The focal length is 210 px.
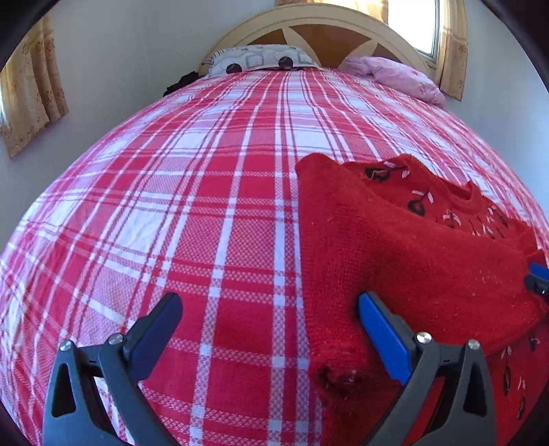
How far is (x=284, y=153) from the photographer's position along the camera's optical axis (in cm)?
22.6

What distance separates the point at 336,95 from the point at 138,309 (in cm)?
63.2

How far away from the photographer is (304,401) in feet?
0.275

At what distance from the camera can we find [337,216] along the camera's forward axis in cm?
12.0

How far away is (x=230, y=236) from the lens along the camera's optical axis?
158 millimetres

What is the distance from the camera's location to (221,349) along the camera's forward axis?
104 mm

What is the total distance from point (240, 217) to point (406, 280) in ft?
0.426

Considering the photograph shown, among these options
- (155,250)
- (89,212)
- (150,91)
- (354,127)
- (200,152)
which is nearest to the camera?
(155,250)

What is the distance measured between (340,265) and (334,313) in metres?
0.026

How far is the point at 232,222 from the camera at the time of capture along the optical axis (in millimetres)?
167

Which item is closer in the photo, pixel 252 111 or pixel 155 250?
pixel 155 250

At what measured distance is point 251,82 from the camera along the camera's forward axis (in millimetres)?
591

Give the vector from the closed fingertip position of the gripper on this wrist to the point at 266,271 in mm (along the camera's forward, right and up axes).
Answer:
(7, -1, 9)

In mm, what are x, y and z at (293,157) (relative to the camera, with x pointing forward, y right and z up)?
(220, 28, 83)

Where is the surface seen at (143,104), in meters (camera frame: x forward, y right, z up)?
(1.278, -1.049, 1.081)

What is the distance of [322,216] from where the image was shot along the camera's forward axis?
4.98 inches

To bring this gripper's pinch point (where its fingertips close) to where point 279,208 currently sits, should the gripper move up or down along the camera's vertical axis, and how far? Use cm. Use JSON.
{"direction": "up", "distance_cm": 5.6}

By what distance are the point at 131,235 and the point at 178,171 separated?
0.096 m

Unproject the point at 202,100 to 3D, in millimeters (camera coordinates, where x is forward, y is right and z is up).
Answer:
(449, -173, 349)

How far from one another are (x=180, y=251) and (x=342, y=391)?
142 mm

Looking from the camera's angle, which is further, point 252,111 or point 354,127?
point 252,111

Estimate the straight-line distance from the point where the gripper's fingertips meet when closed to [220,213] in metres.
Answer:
0.078

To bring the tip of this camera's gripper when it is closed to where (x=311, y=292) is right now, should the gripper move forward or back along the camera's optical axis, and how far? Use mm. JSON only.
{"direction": "back", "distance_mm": 19}

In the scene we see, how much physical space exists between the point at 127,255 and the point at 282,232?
13.0 cm

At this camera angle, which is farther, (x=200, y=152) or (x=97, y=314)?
(x=200, y=152)

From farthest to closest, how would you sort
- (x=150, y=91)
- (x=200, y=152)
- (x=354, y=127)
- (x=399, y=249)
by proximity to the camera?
(x=150, y=91) → (x=354, y=127) → (x=200, y=152) → (x=399, y=249)

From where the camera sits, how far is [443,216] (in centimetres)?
15.9
